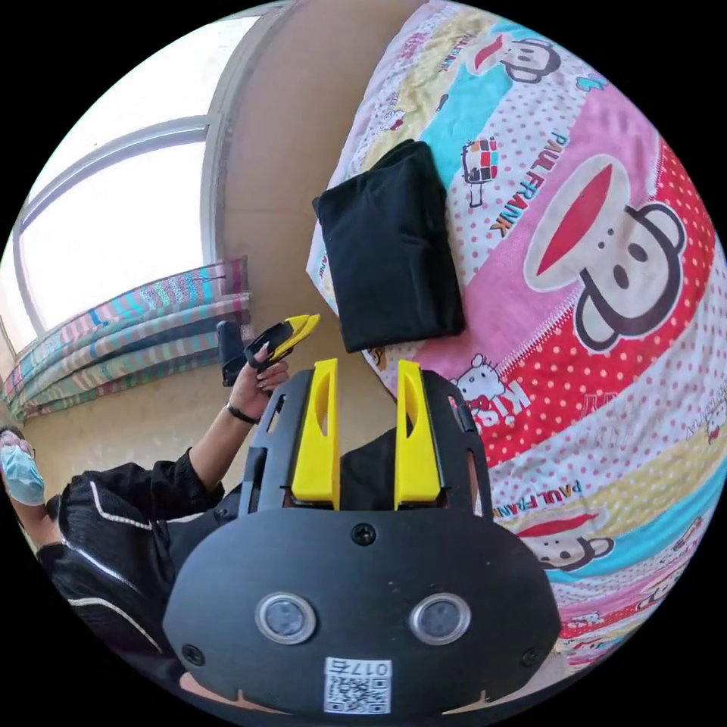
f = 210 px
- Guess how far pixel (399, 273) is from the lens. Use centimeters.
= 30.4
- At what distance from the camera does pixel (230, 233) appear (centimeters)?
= 66.0
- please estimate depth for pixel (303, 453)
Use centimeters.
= 6.9
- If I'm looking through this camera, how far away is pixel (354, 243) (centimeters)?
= 35.3
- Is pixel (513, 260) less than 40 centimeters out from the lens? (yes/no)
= yes
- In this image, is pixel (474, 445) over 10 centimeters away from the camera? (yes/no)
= no
